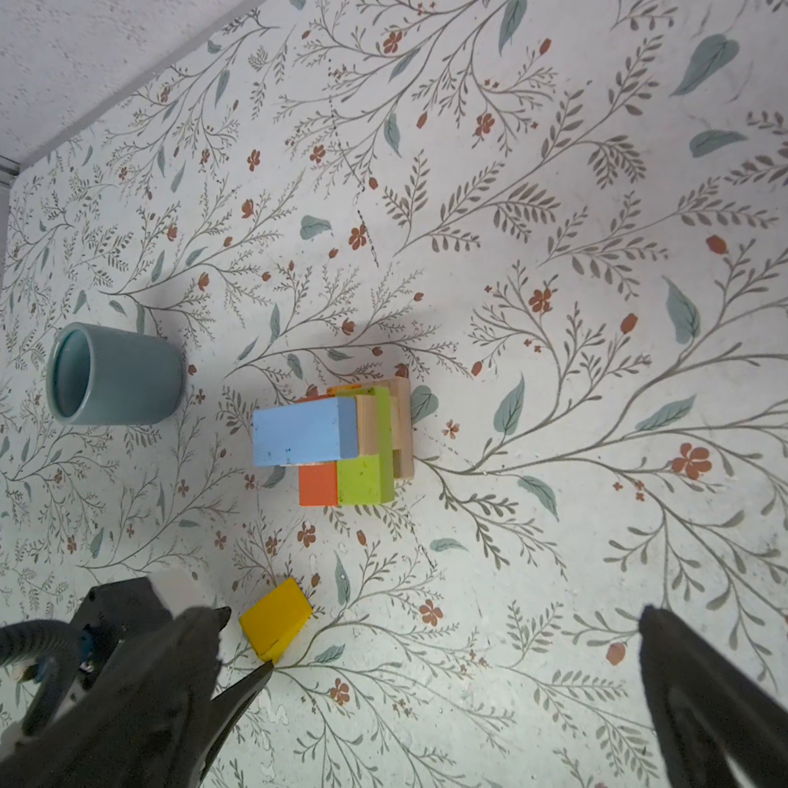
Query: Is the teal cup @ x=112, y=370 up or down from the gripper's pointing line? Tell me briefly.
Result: The gripper should go down.
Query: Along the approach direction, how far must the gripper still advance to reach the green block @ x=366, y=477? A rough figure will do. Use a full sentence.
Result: The approach-axis offset between the TCP and the green block @ x=366, y=477 is 132 mm.
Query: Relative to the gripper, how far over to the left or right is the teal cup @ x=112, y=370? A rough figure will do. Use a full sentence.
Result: The off-center distance of the teal cup @ x=112, y=370 from the gripper centerline is 242 mm to the left.
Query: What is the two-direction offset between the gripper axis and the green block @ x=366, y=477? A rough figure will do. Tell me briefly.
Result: Move 32 mm to the left and 62 mm down.
